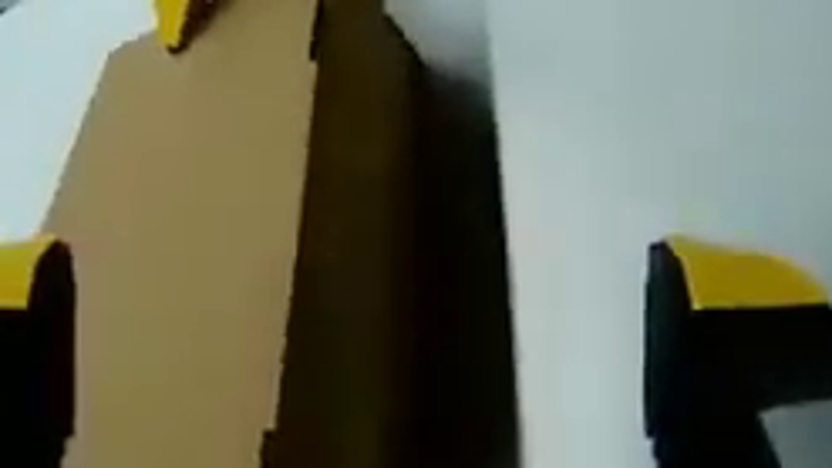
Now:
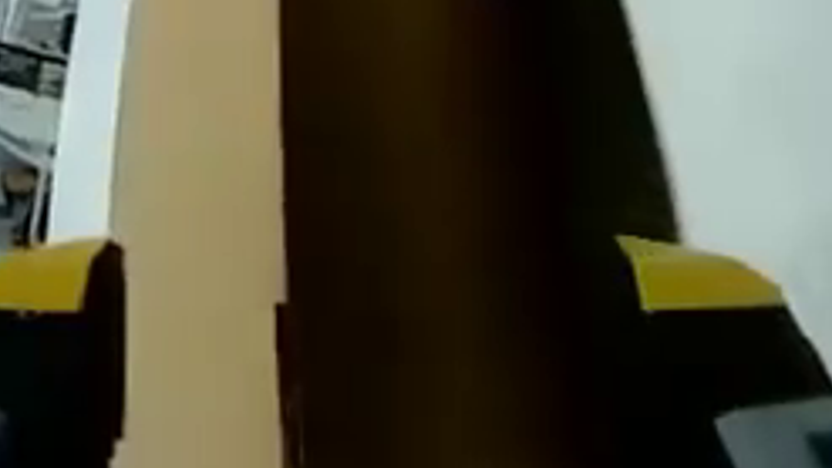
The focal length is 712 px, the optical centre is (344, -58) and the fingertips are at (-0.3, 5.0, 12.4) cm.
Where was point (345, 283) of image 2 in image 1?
[313, 429]
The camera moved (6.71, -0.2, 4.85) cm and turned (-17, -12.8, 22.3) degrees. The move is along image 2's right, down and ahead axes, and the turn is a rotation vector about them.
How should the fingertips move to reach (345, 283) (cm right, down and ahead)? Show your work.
Same point in image 1: (313, 429)
Lens distortion: too large to triangulate
Depth by eye: about 13.5 cm
Right of the camera: about 0.0 cm
Down from the camera: about 7.0 cm
Offset = (right, down, depth) - fingertips = (0.0, 7.0, 13.5) - (-0.3, 5.0, 12.4) = (0.3, 2.0, 1.1) cm
Between the fingers? no
